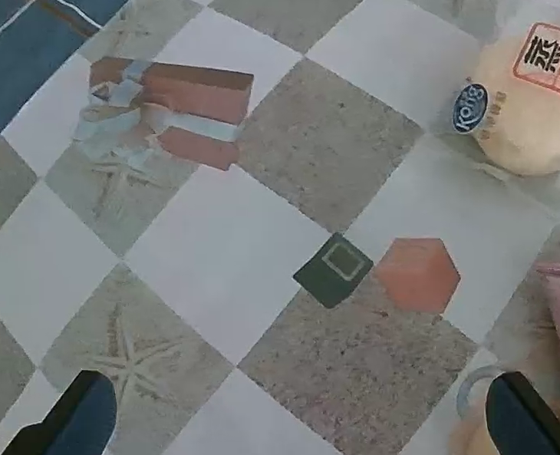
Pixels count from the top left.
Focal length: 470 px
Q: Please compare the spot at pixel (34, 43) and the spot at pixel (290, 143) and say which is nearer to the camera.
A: the spot at pixel (290, 143)
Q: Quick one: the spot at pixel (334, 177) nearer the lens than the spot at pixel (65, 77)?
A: yes
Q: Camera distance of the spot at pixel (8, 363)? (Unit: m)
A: 0.184 m
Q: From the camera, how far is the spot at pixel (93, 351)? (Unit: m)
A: 0.180 m
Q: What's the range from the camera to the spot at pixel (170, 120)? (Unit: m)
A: 0.211 m
